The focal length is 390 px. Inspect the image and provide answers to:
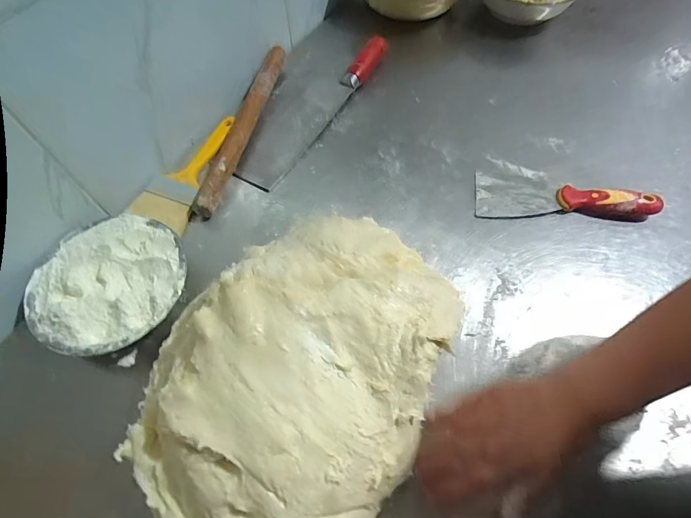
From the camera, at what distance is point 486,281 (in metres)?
0.425

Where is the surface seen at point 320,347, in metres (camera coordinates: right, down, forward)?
(-0.019, 0.067, 0.296)

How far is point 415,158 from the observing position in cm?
51.3

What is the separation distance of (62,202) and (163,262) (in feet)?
0.419

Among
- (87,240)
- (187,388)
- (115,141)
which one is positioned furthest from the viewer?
(115,141)

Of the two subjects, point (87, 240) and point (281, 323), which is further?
point (87, 240)

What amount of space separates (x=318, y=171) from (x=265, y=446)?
338mm

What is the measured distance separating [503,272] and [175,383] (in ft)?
1.109

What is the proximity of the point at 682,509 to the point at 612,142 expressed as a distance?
0.429 metres

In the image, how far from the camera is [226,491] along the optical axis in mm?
257

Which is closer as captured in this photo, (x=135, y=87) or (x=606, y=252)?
(x=606, y=252)

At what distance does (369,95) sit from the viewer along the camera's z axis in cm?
57.5

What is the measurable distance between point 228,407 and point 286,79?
1.580 ft

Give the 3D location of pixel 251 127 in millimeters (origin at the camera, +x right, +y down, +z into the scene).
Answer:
(-123, -172, 513)

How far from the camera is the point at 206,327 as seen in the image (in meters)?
0.292

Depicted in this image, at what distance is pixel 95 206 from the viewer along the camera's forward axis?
436 mm

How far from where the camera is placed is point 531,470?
12.30 inches

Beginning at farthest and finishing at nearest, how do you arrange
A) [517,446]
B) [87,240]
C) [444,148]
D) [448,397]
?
[444,148] > [87,240] > [448,397] > [517,446]

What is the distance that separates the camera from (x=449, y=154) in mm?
502

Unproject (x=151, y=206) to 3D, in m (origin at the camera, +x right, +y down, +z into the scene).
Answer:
(-0.235, -0.064, 0.475)

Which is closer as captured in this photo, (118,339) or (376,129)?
(118,339)

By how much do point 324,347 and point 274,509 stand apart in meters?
0.108

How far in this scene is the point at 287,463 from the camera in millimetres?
255
